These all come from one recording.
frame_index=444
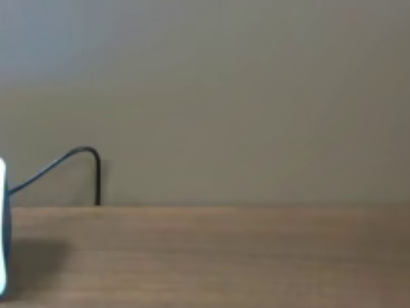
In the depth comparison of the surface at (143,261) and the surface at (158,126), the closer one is the surface at (143,261).
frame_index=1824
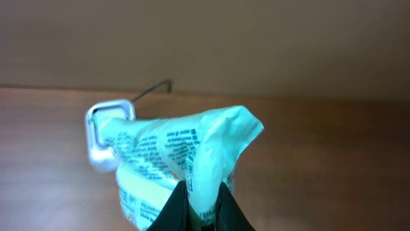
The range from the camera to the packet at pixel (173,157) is 99 mm.
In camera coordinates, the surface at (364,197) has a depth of 442 mm.
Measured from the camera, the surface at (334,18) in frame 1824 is 344 mm away.
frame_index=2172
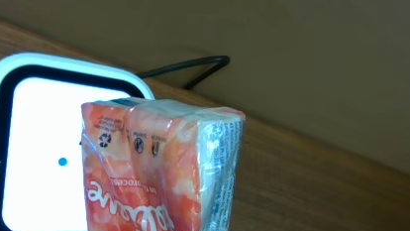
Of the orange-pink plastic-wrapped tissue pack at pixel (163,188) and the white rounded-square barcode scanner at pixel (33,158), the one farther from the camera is the white rounded-square barcode scanner.
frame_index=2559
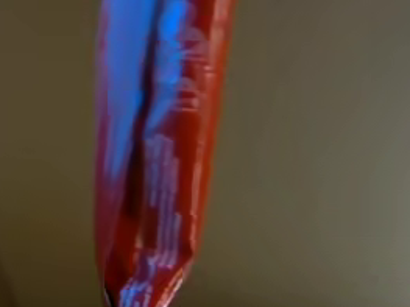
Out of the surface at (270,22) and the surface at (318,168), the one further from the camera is the surface at (318,168).
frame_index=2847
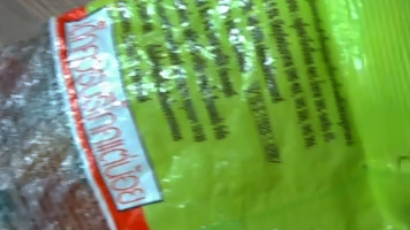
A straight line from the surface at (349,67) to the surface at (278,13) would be 21 mm long.
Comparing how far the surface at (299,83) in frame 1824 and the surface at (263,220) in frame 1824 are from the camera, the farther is the surface at (299,83) in frame 1824.
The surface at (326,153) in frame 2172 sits 396 mm from the camera.
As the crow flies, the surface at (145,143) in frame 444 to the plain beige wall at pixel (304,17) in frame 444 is 185 mm.
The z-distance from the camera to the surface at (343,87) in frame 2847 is 87 mm.
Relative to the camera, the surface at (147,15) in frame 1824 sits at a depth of 343 mm.
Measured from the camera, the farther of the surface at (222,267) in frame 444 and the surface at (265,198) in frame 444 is the surface at (265,198) in frame 444.
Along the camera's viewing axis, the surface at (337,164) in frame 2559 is 359 mm out.
